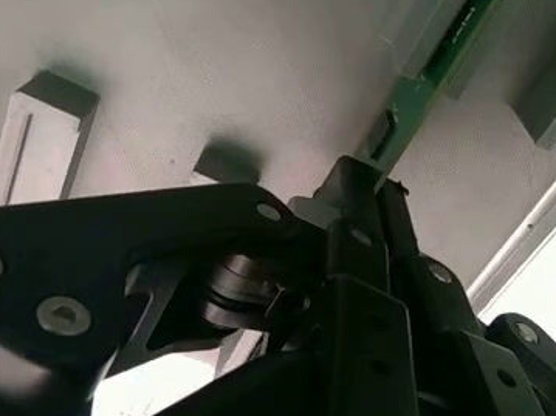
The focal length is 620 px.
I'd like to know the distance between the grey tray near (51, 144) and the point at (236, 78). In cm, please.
I get 5.1 cm.

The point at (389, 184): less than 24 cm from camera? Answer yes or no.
Yes.

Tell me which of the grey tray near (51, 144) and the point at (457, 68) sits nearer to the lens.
Should be the point at (457, 68).

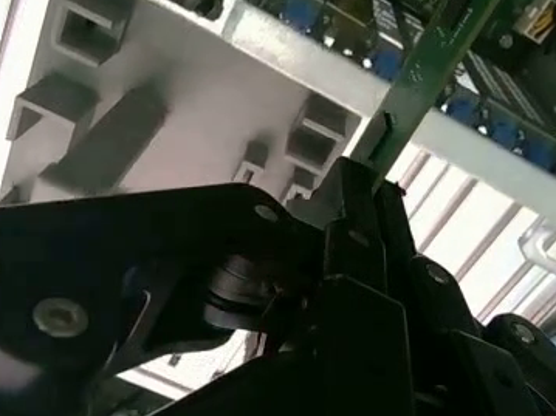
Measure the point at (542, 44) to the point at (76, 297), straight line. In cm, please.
33.9 cm or so.

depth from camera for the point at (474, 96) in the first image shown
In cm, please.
Approximately 15.3 cm.

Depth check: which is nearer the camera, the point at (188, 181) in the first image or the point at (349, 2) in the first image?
It looks like the point at (349, 2) in the first image is nearer.

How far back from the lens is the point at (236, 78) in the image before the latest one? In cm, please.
I'd say 15.8 cm.

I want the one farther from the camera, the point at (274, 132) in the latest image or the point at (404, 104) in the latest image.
The farther one is the point at (274, 132) in the latest image.

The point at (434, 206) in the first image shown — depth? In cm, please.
Somewhere near 17.1 cm.

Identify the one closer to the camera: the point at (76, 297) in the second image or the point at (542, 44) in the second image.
The point at (76, 297) in the second image, by the look of it.

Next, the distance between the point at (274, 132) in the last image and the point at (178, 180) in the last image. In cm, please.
Straight line: 7.9 cm.

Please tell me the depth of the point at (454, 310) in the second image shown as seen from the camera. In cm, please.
Looks like 11.7 cm.

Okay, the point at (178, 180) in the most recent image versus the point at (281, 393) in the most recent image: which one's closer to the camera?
Going with the point at (281, 393) in the most recent image.

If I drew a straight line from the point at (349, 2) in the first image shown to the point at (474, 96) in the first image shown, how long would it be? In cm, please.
I get 3.9 cm.

